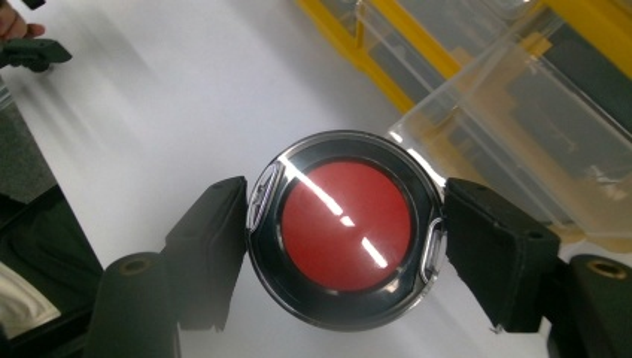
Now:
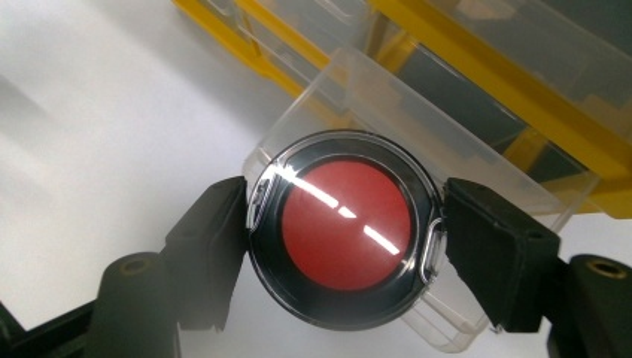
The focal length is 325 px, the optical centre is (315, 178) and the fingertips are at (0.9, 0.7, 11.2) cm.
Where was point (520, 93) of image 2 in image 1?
out of view
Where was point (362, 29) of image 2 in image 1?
[515, 23]
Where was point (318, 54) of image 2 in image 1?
[438, 49]
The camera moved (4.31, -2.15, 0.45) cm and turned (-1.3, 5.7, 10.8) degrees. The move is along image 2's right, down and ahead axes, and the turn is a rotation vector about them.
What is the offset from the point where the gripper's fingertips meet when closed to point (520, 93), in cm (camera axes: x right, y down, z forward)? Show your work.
Same point in image 1: out of view, so can't triangulate
Depth by eye ≈ 12.5 cm
Right of the camera = (x − centre x) × depth ÷ focal length = (520 − 315) × 12.5 ÷ 325 = 7.9 cm
Down from the camera = (y − centre y) × depth ÷ focal length = (93 − 178) × 12.5 ÷ 325 = -3.3 cm
Offset = (right, down, depth) − fingertips = (7.9, -3.3, 12.5) − (0.9, 0.7, 11.2) = (7.0, -4.0, 1.3) cm
Is that point where the fingertips would close? no
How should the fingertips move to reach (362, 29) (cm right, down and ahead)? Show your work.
Same point in image 1: (515, 23)
Lens distortion: small
With the camera's turn undone = (515, 23) rotated by (1.3, -5.7, -10.8) degrees = (444, -9)
Parallax in x = 444 − 362 = 82 px
Pixels from centre = 444 − 315 = 129 px
Depth = (focal length × move right − pixels from centre × move ahead) ÷ parallax = (325 × 4.31 − 129 × 0.45) ÷ 82 = (1400.75 − 58.05) ÷ 82 = 1342.7 ÷ 82 = 16.4 cm
Right of the camera = (x − centre x) × depth ÷ focal length = (362 − 315) × 16.4 ÷ 325 = 2.4 cm
Down from the camera = (y − centre y) × depth ÷ focal length = (29 − 178) × 16.4 ÷ 325 = -7.5 cm
Offset = (right, down, depth) − fingertips = (2.4, -7.5, 16.4) − (0.9, 0.7, 11.2) = (1.5, -8.2, 5.2) cm
Is that point where the fingertips would close? no
